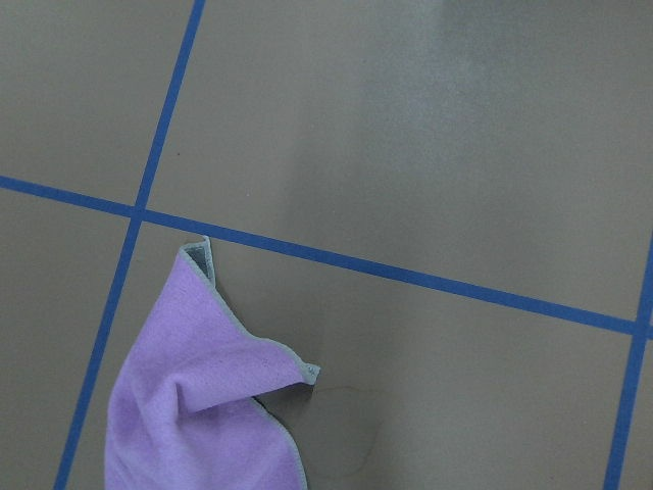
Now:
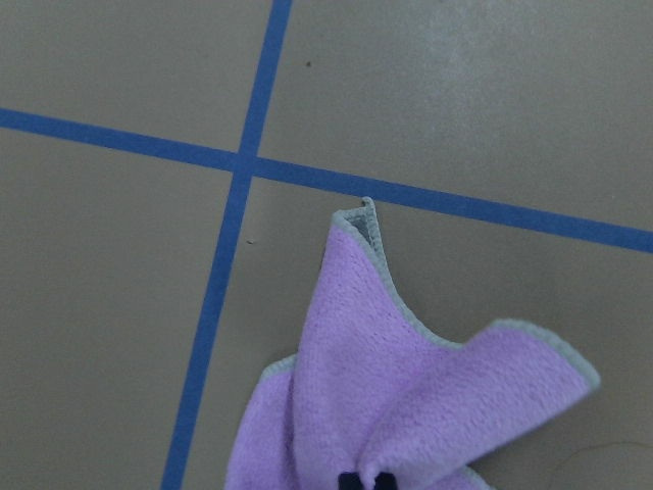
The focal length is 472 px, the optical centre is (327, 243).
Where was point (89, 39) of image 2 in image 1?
[50, 133]
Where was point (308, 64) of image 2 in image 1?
[178, 154]
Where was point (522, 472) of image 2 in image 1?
[288, 405]
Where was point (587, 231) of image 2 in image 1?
[335, 261]
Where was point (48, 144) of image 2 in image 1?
[22, 197]
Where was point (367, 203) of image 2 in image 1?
[206, 239]
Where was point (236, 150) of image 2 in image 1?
[133, 204]
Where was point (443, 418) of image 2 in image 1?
[218, 362]
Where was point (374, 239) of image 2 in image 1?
[208, 261]
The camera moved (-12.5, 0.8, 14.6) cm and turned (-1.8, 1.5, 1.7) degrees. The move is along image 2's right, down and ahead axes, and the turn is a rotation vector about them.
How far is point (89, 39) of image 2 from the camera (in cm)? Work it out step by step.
Same point in image 1: (50, 133)
Lens distortion: small
Without the rotation = (50, 133) rotated by (1.8, -1.5, -1.7) degrees = (27, 124)
Parallax in y = 124 - 39 = 85 px
Pixels from centre = 124 - 243 = -119 px
Depth = (focal length · move down - pixels from centre · move ahead) / parallax = (472 · 0.8 - (-119) · 14.6) / 85 = (377.6 - (-1737.4)) / 85 = 2115 / 85 = 24.9 cm
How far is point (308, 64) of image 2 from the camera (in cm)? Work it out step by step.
Same point in image 1: (178, 154)
Lens distortion: small
Without the rotation = (178, 154) rotated by (1.8, -1.5, -1.7) degrees = (160, 142)
Parallax in x = 160 - 308 = -148 px
Pixels from centre = 160 - 327 = -167 px
Depth = (focal length · move right - pixels from centre · move ahead) / parallax = (472 · (-12.5) - (-167) · 14.6) / (-148) = (-5900 - (-2438.2)) / (-148) = -3461.8 / (-148) = 23.4 cm
